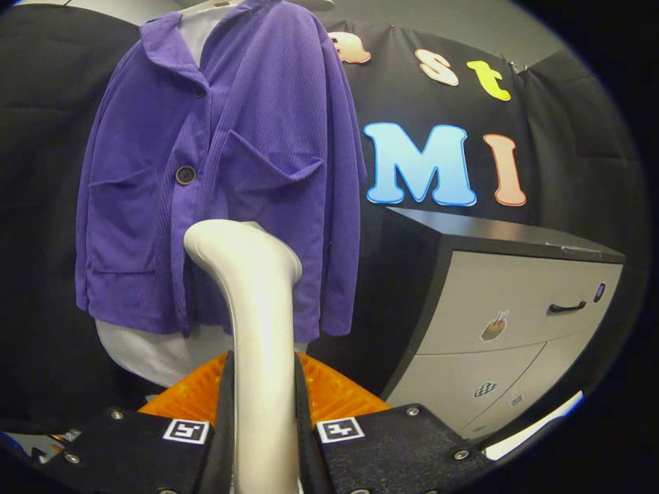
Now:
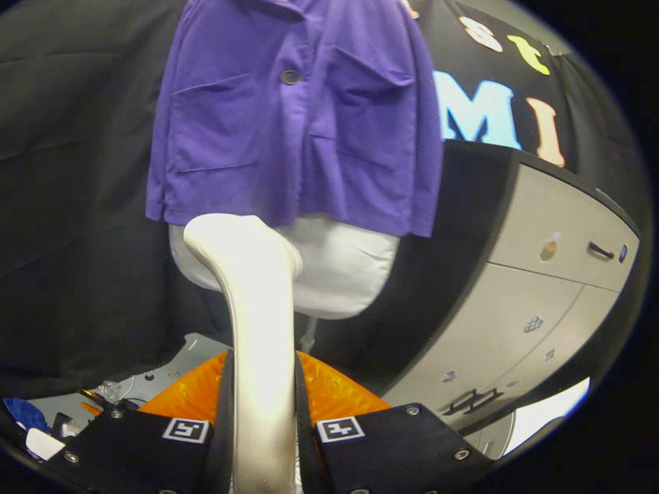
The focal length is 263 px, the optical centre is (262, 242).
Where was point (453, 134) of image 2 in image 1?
[401, 194]
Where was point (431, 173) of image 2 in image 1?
[346, 270]
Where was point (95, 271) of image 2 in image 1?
[49, 336]
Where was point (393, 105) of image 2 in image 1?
[296, 201]
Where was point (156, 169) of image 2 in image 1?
[80, 261]
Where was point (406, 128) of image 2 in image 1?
[311, 227]
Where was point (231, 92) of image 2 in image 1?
[135, 190]
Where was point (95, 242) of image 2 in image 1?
[47, 308]
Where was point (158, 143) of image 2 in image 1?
[79, 236]
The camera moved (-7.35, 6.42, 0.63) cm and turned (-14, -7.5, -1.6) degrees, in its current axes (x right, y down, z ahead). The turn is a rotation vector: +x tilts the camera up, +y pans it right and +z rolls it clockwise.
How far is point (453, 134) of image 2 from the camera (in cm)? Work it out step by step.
Match in image 1: (401, 194)
Lens distortion: too large to triangulate
Depth: about 57.8 cm
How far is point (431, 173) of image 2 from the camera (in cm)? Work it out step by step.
Match in image 1: (346, 270)
Lens distortion: too large to triangulate
Depth: about 25.3 cm
